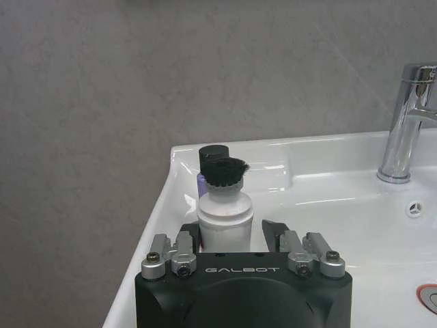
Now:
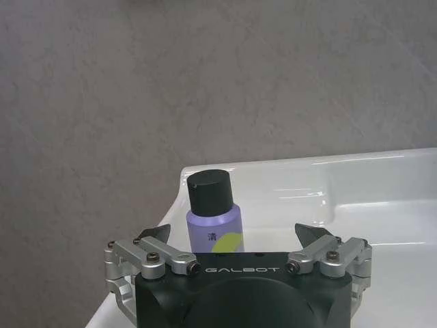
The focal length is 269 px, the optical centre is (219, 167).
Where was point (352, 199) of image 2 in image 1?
[305, 171]
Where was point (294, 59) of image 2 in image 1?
[264, 61]
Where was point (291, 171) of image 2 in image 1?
[260, 150]
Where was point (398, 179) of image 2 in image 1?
[337, 155]
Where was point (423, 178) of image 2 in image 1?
[353, 155]
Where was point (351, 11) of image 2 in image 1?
[308, 27]
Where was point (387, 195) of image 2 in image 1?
[329, 167]
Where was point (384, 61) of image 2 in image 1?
[330, 66]
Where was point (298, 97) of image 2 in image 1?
[267, 91]
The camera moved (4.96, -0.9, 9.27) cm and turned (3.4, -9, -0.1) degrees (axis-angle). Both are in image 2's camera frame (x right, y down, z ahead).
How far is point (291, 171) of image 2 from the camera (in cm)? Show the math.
Same point in image 1: (260, 150)
Lens distortion: small
Without the rotation = (260, 150) rotated by (-3.4, 9, 0.1) degrees = (305, 166)
Shift in x = 305 - 291 = 14 px
Pixels from centre = 305 - 219 = 86 px
Depth = (focal length * move right - pixels from centre * move ahead) / shift = (269 * 4.96 - 86 * 9.27) / 14 = (1334.24 - 797.22) / 14 = 537.02 / 14 = 38.4 cm
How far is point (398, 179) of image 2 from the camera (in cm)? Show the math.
Same point in image 1: (337, 155)
Lens distortion: small
Without the rotation = (337, 155) rotated by (-3.4, 9, 0.1) degrees = (391, 171)
Shift in y = 171 - 179 = -8 px, too small to triangulate
Depth: about 36.4 cm
